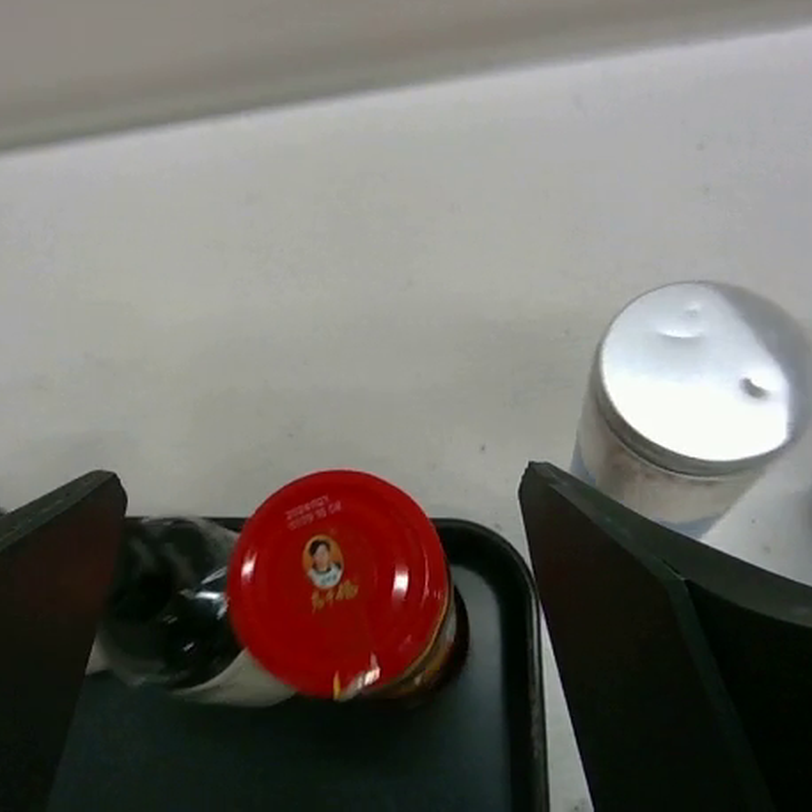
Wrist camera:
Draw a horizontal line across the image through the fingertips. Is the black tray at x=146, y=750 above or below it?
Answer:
below
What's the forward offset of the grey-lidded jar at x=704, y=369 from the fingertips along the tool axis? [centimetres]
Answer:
4.8
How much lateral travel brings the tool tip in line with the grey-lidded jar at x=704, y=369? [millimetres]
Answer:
right by 106
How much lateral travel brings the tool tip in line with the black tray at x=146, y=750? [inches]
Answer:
left by 3.4
